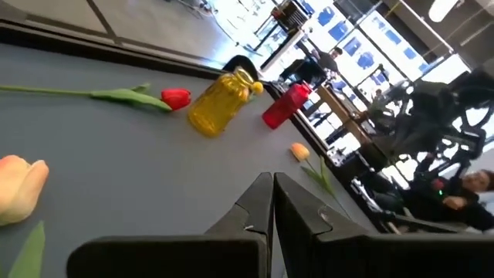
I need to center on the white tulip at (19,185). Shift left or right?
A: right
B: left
B
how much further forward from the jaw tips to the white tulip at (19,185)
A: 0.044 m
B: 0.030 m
A
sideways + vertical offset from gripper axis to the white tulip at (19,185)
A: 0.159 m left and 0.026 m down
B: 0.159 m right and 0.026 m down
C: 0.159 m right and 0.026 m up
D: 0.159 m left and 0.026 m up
A
